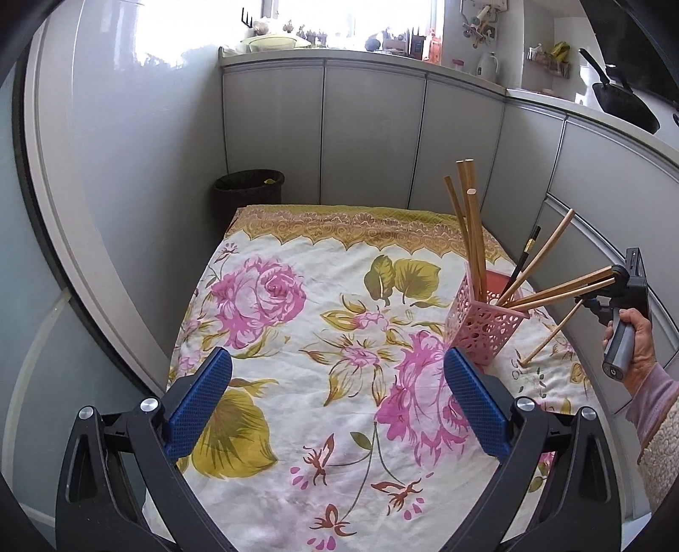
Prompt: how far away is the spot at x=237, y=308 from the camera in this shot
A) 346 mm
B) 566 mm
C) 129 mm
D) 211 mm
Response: A) 346 mm

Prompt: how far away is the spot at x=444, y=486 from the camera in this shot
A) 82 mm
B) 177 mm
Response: B) 177 mm

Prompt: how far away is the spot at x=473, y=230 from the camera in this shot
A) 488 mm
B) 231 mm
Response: B) 231 mm

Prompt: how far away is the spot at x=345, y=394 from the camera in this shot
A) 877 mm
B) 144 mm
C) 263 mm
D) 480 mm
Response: C) 263 mm

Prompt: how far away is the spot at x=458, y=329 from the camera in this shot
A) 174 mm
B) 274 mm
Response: B) 274 mm

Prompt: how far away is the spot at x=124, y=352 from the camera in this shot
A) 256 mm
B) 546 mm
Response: A) 256 mm

